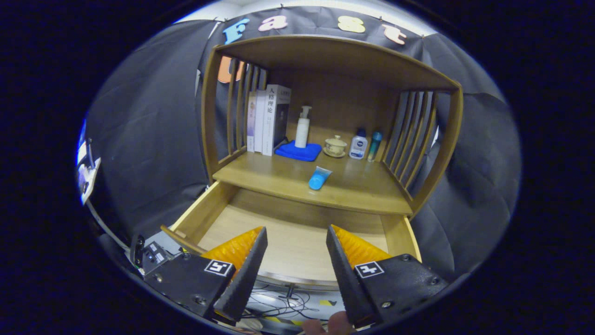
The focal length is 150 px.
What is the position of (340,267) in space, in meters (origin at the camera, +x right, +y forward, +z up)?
(0.028, 0.081, -0.079)

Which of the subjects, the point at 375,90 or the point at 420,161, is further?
the point at 375,90

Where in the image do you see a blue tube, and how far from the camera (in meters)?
(320, 177), 0.335 meters

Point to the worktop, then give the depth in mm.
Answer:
(362, 195), 335 mm

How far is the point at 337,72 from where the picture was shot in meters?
0.405

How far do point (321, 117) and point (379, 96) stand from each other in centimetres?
25.4

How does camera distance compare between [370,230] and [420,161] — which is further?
[370,230]

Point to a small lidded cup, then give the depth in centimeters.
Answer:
(335,145), 50.7 centimeters

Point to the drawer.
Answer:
(297, 242)

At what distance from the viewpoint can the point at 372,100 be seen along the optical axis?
1.515 ft

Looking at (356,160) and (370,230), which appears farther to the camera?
(356,160)

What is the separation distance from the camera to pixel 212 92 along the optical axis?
0.817ft

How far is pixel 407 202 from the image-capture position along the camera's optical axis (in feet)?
1.016

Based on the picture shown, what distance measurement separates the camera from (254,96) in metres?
0.391

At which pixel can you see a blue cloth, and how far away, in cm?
[298,151], 50.0 cm

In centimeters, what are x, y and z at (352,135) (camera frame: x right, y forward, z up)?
(19.8, 55.0, 15.6)

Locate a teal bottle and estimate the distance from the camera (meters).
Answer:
(374, 145), 0.533 meters

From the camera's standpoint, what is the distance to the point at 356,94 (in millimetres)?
464

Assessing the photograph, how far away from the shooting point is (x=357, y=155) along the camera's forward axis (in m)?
0.552

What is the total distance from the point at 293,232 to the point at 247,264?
0.962 ft

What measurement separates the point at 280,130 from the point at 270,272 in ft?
1.638

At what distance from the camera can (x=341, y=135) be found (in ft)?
1.832

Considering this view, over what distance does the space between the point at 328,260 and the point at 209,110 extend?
473 millimetres
